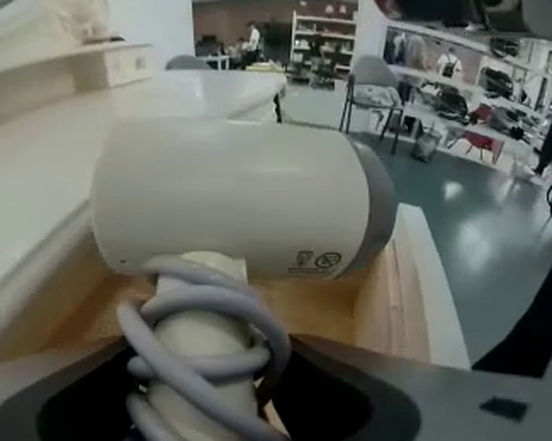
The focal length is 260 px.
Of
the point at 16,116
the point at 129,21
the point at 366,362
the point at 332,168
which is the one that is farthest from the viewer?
the point at 129,21

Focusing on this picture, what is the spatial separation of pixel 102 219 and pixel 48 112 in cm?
38.0

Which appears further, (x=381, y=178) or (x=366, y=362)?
(x=381, y=178)

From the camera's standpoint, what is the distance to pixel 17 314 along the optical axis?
71 mm

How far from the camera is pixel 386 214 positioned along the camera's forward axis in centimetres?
9.6

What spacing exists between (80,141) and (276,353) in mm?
241

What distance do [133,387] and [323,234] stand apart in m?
0.077

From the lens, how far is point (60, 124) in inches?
8.80

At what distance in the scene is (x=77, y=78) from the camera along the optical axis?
1.261 ft

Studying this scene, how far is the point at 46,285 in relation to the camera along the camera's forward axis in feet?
0.283

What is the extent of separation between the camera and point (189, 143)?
0.239 ft

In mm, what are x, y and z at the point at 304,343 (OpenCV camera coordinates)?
(10, 38, 77)

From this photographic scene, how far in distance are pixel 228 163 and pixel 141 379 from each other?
0.068 m

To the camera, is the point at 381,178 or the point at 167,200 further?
the point at 381,178

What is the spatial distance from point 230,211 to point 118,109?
1.013ft

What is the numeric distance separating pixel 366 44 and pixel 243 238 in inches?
106.10

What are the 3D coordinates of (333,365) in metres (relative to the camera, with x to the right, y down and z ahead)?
(0.016, 0.038, 0.064)

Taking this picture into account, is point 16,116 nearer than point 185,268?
No

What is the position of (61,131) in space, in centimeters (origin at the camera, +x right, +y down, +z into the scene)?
(-22.6, -9.9, 20.5)

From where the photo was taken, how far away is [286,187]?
80mm

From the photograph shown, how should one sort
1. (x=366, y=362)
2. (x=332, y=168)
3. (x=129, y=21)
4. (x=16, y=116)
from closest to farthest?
(x=366, y=362)
(x=332, y=168)
(x=16, y=116)
(x=129, y=21)

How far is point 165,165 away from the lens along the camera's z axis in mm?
68

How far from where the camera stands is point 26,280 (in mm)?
77
